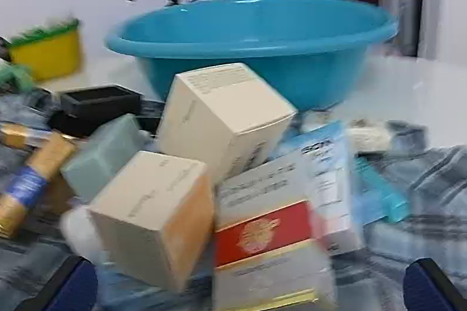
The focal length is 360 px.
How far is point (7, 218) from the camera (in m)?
0.20
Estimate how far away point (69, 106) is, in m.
0.28
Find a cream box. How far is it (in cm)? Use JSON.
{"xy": [155, 218], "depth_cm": 15.3}
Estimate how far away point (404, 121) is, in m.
0.36
